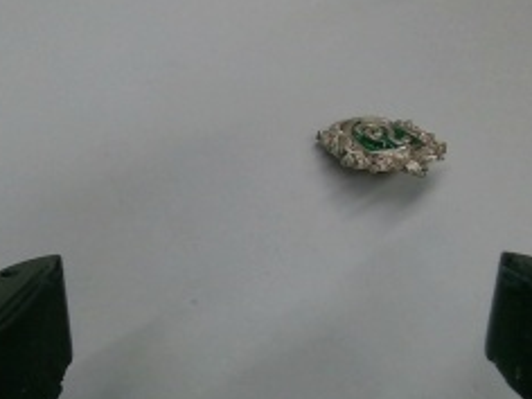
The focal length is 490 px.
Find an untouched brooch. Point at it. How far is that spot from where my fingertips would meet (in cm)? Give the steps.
Where the fingertips would meet: pixel (272, 276), depth: about 11.2 cm
Untouched brooch: pixel (377, 145), depth: about 14.6 cm
Forward = object depth - fingertip depth = 14.6 - 11.2 = 3.4 cm
Right of the fingertips: about 3.5 cm
Down from the fingertips: about -3.7 cm
Distance = sqrt(forward^2 + right^2 + down^2) = sqrt(3.4^2 + 3.5^2 + (-3.7)^2) = 6.1 cm
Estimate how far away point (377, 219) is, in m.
0.143
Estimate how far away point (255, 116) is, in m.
0.164
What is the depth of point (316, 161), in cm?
15.4
